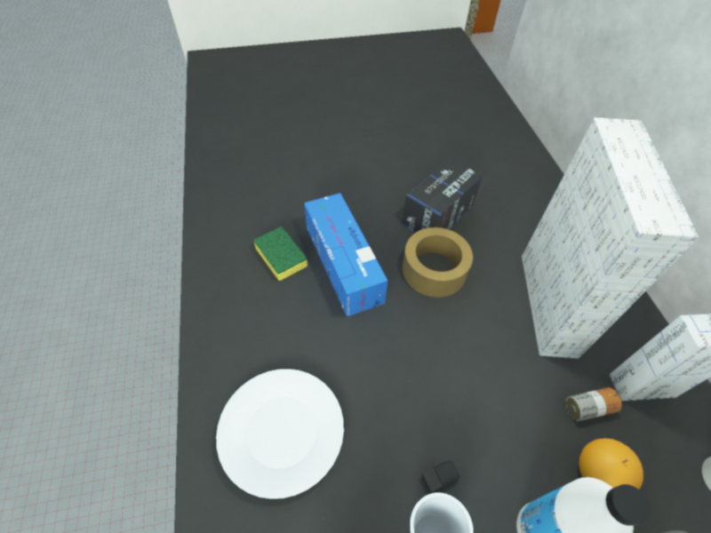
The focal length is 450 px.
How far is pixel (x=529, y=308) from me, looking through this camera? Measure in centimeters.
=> 72.3
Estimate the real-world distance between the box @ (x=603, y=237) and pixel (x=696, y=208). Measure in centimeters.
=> 49.6
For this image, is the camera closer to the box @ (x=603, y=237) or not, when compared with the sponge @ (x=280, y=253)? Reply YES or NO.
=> YES
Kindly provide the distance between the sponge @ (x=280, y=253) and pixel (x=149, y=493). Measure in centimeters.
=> 102.1
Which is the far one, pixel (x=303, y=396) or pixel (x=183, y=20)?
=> pixel (x=183, y=20)
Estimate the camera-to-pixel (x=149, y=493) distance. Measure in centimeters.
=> 132.2
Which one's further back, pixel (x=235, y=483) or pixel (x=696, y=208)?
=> pixel (x=696, y=208)
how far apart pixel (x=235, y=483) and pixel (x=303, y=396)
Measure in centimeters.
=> 13.6
